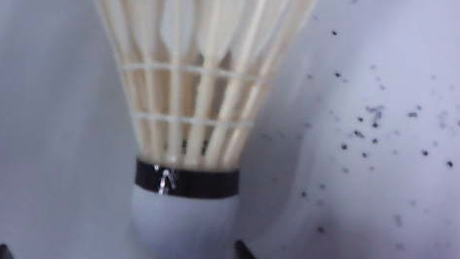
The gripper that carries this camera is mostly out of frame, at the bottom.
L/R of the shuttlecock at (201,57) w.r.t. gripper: Right
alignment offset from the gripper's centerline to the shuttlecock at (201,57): Right by 0.016 m, up by 0.033 m
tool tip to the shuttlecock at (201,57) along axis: 0.024 m
